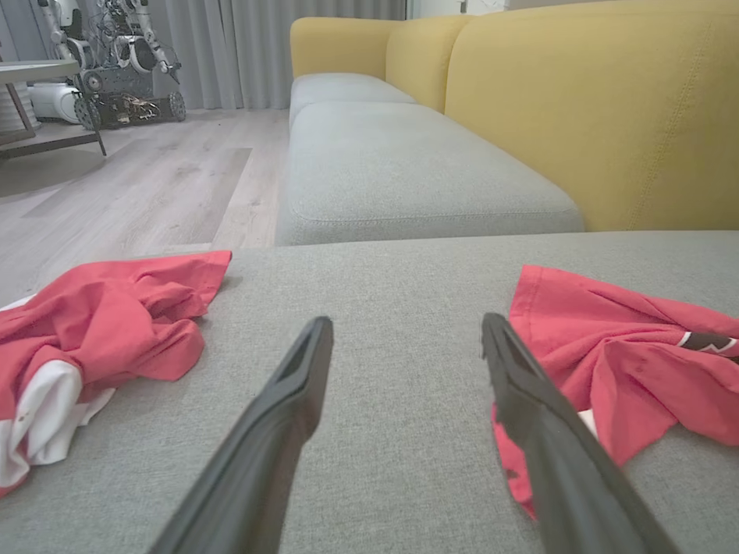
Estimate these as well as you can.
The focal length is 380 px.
Is the surface at <94, 465> set back farther from the camera than the surface at <138, 26>? Write 1 for yes and 0 for no. 0
How far away from the viewer does the surface at <283, 380> sit? 8.3 centimeters
Nearer to camera: the surface at <598, 270>, or the surface at <31, 280>? The surface at <598, 270>
What's the extra depth of the surface at <450, 45> beyond the surface at <392, 420>? 125.7 centimeters
Taking depth into account, what's the distance between the surface at <31, 280> and the surface at <138, 26>? 249.4 centimeters
